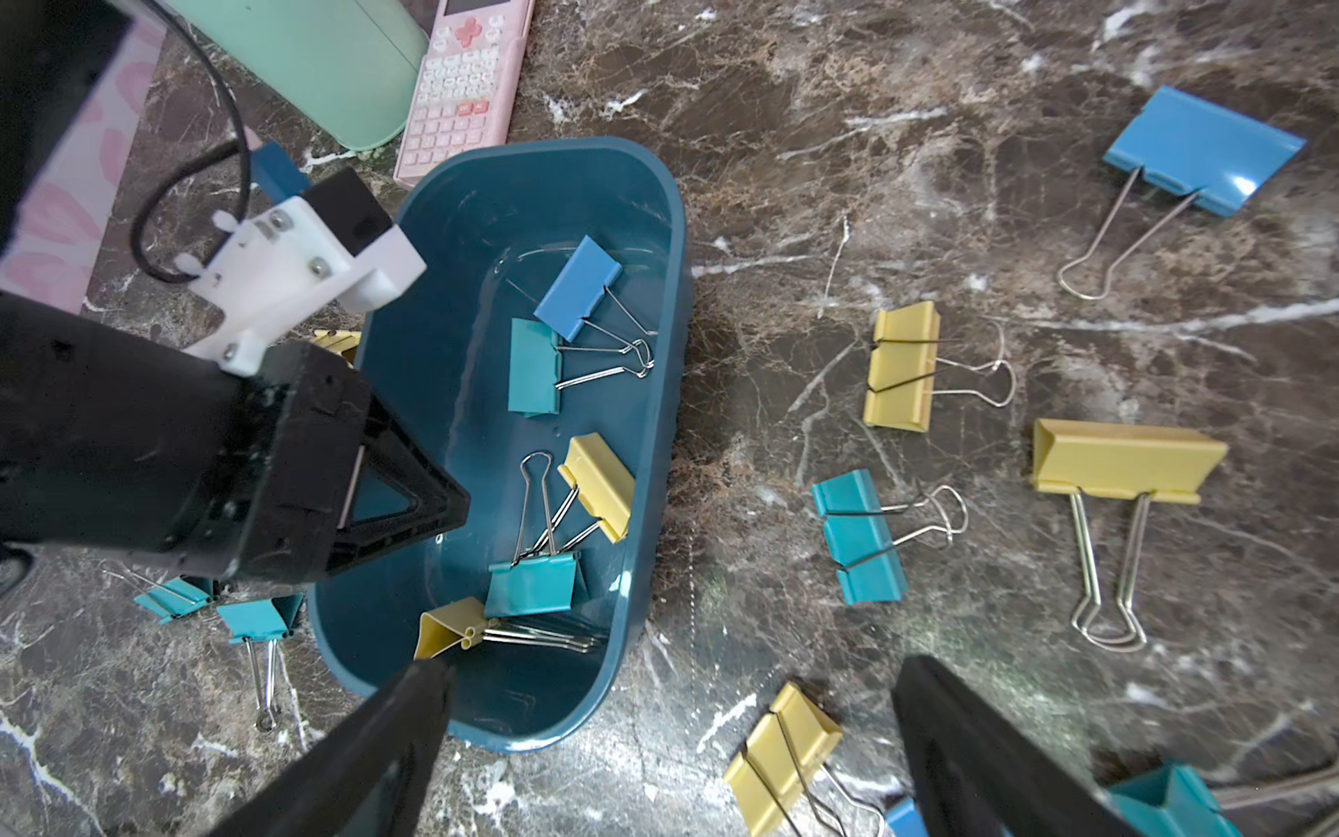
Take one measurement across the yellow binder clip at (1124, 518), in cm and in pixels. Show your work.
Real size ~ 8.2 cm
Opposite edges: (1115, 651), (1131, 425)
Apparent size = sqrt((1131 - 1115)**2 + (651 - 425)**2) = 227 px
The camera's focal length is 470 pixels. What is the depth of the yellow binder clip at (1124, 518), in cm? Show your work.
Distance from the camera = focal length * real size / apparent size = 470 * 8.2 / 227 = 17.0 cm
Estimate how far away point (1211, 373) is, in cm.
18.6
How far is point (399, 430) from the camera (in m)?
0.18
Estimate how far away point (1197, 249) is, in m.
0.20
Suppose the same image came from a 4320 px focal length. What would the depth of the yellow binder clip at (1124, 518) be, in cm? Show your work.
Distance from the camera = focal length * real size / apparent size = 4320 * 8.2 / 227 = 156.1 cm
